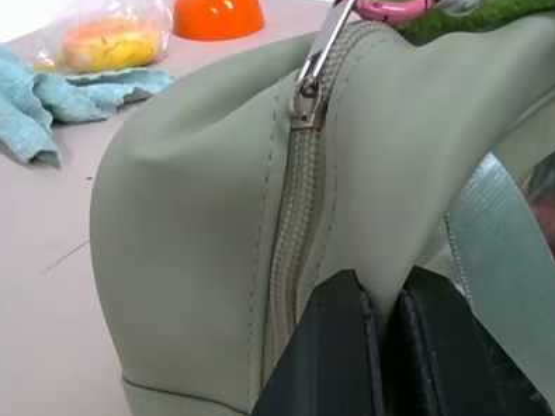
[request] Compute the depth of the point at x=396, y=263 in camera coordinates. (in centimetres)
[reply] ~8.5 centimetres
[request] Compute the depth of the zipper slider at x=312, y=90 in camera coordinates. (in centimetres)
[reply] ~10.5 centimetres
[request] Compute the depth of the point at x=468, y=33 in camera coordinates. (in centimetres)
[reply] ~11.3 centimetres
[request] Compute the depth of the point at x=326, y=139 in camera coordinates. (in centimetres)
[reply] ~10.3 centimetres
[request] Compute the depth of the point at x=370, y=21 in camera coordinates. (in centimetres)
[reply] ~11.1 centimetres
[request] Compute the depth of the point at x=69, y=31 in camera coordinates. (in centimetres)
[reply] ~56.4 centimetres
